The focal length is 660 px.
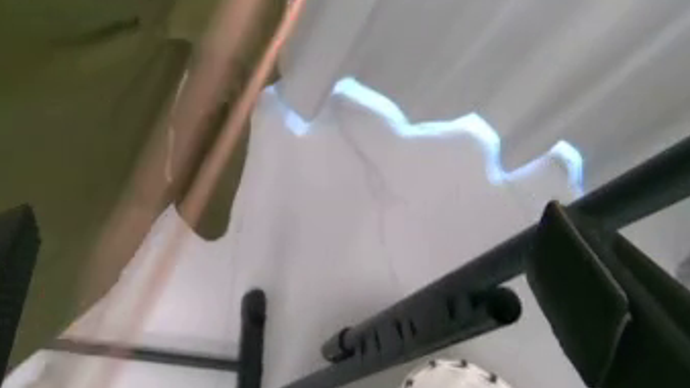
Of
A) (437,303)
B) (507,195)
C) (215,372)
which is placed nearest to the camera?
(437,303)

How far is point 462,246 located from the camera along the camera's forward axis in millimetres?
1321

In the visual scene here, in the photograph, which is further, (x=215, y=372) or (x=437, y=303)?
(x=215, y=372)

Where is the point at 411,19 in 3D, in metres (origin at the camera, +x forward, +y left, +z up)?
(1.093, -0.098, 0.276)

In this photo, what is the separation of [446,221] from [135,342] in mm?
630

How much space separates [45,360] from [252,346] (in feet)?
1.102

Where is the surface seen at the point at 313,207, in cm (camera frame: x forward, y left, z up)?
(122.1, 6.4, -2.4)

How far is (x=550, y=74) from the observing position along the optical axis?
123.1 centimetres

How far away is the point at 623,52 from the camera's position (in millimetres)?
1135

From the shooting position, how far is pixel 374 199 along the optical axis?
1.268m

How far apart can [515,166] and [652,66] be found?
0.345m

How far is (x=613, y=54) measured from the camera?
45.11 inches

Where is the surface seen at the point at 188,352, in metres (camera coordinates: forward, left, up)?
(1.054, 0.261, -0.261)

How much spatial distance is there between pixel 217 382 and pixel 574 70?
0.802 meters

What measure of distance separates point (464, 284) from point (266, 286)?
0.728 m

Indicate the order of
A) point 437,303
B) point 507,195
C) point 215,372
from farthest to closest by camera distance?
point 507,195 > point 215,372 > point 437,303

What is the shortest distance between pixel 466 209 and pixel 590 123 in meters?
0.278

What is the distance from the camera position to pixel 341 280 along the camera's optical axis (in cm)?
118.4

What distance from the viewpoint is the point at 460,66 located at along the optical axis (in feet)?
3.962

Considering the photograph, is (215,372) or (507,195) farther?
(507,195)

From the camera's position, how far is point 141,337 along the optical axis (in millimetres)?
1040

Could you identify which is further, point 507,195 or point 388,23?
point 507,195

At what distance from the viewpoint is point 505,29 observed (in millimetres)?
1116
